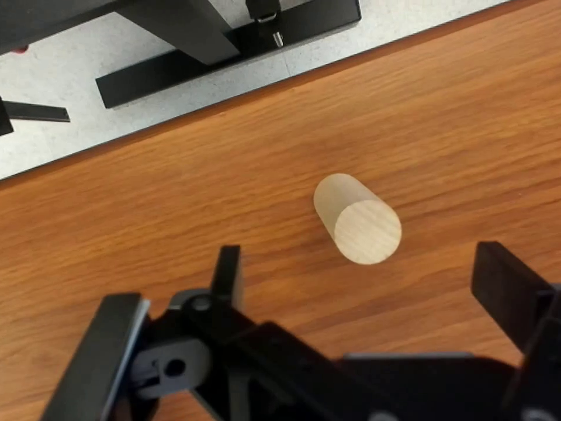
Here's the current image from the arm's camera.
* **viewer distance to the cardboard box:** Not in the image.
